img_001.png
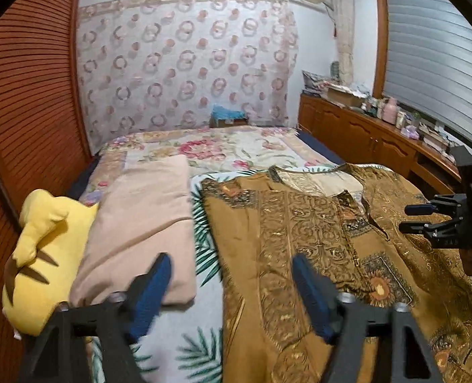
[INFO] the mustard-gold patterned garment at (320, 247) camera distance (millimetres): 240
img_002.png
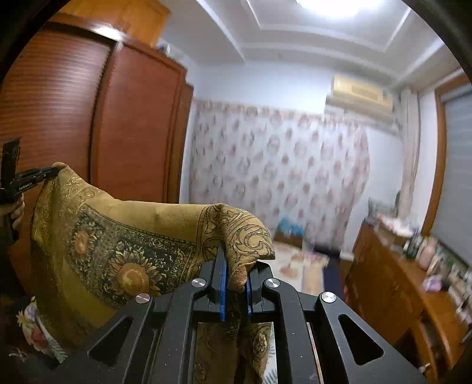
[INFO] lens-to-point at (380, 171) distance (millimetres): 1696
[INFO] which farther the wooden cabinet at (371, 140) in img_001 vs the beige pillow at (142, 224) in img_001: wooden cabinet
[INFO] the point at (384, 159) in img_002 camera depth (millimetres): 1644
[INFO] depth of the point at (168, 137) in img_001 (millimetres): 1280
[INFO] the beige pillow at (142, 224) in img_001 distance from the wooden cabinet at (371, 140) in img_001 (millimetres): 1730
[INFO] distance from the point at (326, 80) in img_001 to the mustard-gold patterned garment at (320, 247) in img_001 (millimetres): 2306
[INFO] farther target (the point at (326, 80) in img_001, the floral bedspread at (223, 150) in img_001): point at (326, 80) in img_001
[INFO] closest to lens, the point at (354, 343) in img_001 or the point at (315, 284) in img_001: point at (354, 343) in img_001
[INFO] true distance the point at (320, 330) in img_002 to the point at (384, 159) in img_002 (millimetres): 2463
